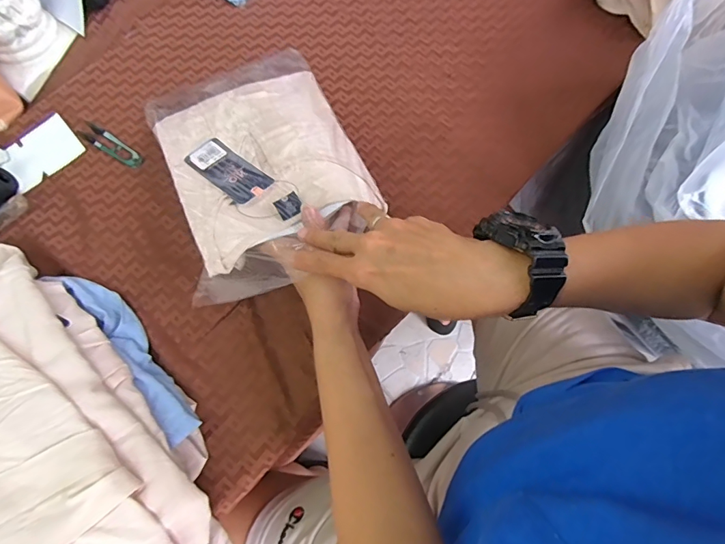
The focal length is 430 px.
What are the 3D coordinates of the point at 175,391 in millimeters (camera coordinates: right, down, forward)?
(-191, 122, 438)

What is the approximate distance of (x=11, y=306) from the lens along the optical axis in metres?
0.41

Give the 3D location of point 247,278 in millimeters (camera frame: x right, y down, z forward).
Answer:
(-111, 6, 414)

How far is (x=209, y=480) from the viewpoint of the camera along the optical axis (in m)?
0.43

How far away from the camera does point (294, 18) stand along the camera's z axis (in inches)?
24.27

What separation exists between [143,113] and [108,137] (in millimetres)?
54

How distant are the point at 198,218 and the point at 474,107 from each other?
0.38m

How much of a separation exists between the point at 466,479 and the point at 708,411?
228mm

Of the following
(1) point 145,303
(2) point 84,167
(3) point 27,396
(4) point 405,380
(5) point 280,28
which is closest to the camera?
(3) point 27,396

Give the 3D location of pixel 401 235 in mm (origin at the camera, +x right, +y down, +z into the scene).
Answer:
(28, -26, 309)

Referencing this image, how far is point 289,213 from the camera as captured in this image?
429 mm

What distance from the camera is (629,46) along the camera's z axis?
0.57m

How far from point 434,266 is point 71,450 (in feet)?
1.10

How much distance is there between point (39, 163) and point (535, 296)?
23.91 inches

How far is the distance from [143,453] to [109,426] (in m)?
0.04

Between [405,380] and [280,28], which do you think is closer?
[280,28]

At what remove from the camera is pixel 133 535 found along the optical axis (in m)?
0.34

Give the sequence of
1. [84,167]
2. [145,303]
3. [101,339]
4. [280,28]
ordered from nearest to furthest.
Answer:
[101,339] → [145,303] → [84,167] → [280,28]

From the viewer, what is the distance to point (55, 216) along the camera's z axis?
0.52 meters

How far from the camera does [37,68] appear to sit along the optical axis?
606 mm

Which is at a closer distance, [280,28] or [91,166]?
[91,166]

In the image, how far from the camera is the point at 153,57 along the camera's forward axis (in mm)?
595
